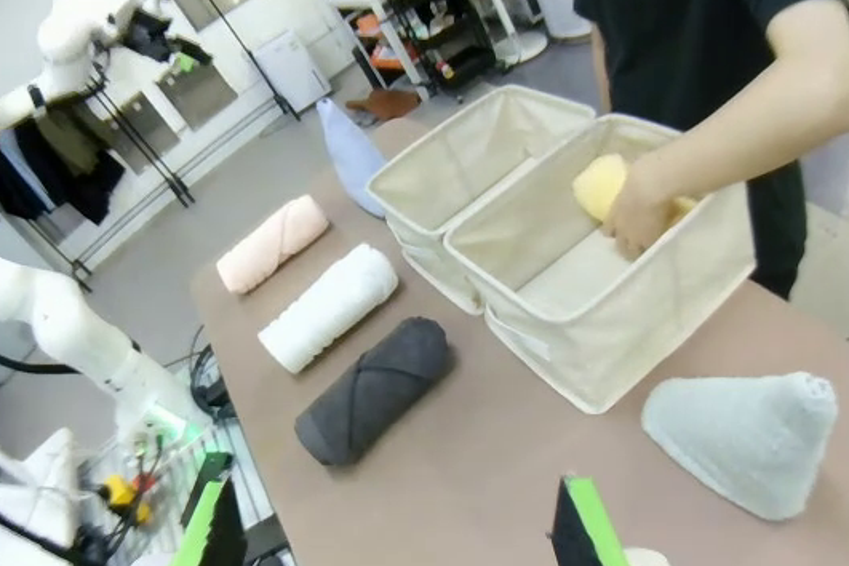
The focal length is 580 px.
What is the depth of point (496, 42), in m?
3.187
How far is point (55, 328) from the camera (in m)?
0.888
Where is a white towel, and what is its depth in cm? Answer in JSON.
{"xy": [749, 437], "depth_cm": 35.6}
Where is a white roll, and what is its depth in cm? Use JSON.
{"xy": [358, 282], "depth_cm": 79.8}
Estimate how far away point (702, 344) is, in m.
0.551
